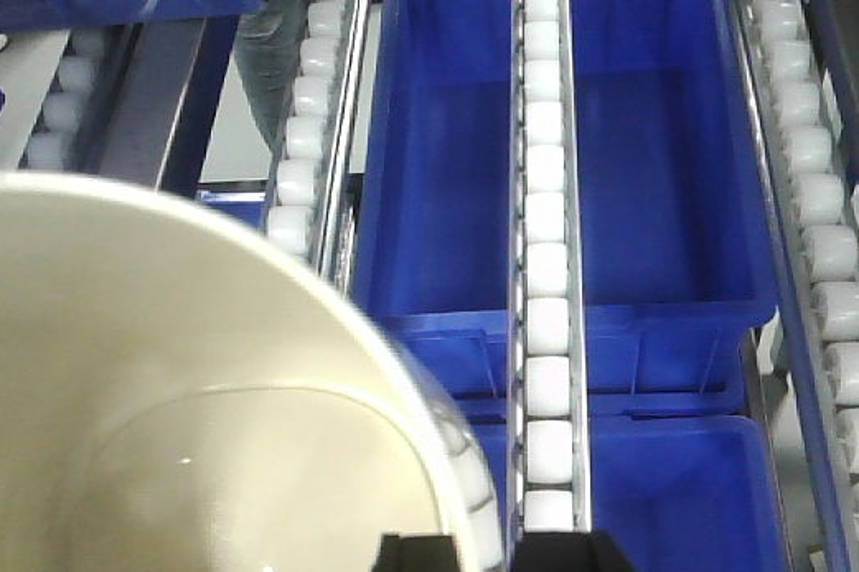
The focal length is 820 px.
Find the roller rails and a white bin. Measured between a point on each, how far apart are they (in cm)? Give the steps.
Roller rails: pixel (543, 281), depth ≈ 43.9 cm
White bin: pixel (197, 543), depth ≈ 18.0 cm
Offset in the image plane ≈ 12.5 cm
Depth offset = 43.9 - 18.0 = 25.9 cm
Total distance = √(offset in the image plane² + depth offset²) = √(12.5² + 25.9²) = 28.8 cm
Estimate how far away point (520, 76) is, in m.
0.53
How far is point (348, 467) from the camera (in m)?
0.18
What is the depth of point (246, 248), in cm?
12.2
